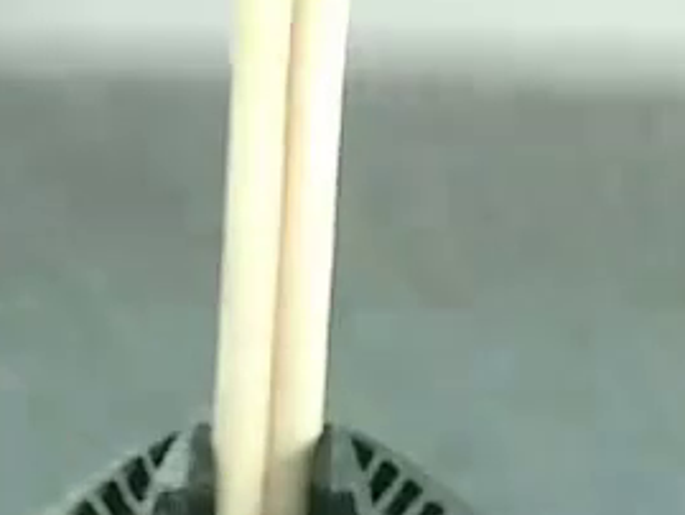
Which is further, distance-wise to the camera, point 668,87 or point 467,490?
point 668,87

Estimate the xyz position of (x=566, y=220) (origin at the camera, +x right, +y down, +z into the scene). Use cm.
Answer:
(7.7, -1.3, 39.7)

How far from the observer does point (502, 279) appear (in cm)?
38.2

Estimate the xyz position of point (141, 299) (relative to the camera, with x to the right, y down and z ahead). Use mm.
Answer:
(-65, 13, 369)

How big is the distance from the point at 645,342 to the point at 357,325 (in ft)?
0.30

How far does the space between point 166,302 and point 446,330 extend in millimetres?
91

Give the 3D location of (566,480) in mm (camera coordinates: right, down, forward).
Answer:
(67, 66, 344)

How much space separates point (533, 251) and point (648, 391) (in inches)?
2.37

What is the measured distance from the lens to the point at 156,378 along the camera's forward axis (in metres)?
0.35

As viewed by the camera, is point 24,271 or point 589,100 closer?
point 24,271

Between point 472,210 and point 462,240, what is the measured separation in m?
0.01

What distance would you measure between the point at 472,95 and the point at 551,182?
0.152ft

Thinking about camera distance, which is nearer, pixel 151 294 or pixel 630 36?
pixel 151 294

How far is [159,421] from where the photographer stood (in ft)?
1.13

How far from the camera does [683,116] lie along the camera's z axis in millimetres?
427

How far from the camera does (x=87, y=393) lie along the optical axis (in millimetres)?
350

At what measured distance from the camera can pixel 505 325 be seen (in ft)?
1.22

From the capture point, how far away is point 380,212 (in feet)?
1.29

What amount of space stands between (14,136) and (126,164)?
0.136 ft

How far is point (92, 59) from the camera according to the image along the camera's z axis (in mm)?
421

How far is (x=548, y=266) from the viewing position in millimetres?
386
